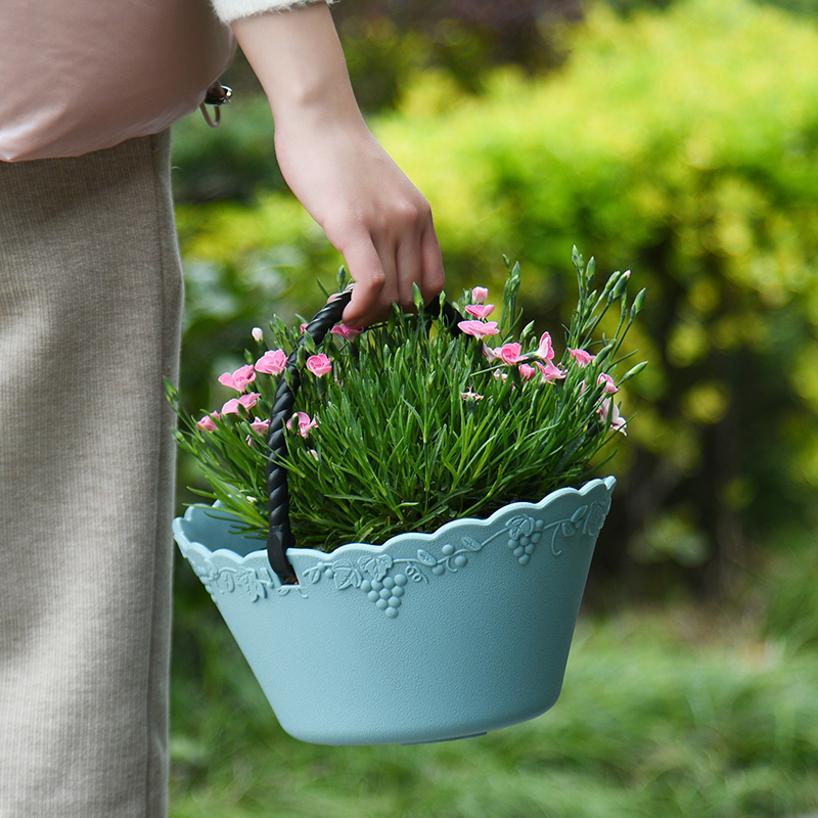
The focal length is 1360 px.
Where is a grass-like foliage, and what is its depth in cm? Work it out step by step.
Location: (418, 416)
Edges: (201, 465), (639, 367)
Size in pixels = sqrt((639 - 201)**2 + (465 - 367)**2) = 449 px
Physical size ~ 30.9 cm
Distance from the camera = focal length * physical size / size in pixels = 1360 * 30.9 / 449 = 93.6 cm
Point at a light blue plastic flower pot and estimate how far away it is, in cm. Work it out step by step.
Location: (410, 619)
Edges: (235, 637), (579, 603)
Size in pixels = sqrt((579 - 235)**2 + (637 - 603)**2) = 346 px
Physical size ~ 22.9 cm
Distance from the camera = focal length * physical size / size in pixels = 1360 * 22.9 / 346 = 90.0 cm
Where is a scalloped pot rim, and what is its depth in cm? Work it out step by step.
Location: (391, 541)
Edges: (185, 550), (611, 489)
Size in pixels = sqrt((611 - 185)**2 + (550 - 489)**2) = 430 px
Physical size ~ 28.6 cm
Distance from the camera = focal length * physical size / size in pixels = 1360 * 28.6 / 430 = 90.5 cm
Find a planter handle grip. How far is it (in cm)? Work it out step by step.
Location: (285, 415)
Edges: (267, 556), (351, 284)
Size in pixels = sqrt((351 - 267)**2 + (556 - 284)**2) = 285 px
Physical size ~ 18.5 cm
Distance from the camera = focal length * physical size / size in pixels = 1360 * 18.5 / 285 = 88.3 cm
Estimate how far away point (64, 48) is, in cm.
84.0
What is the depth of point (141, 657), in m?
0.922
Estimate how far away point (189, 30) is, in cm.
88.7
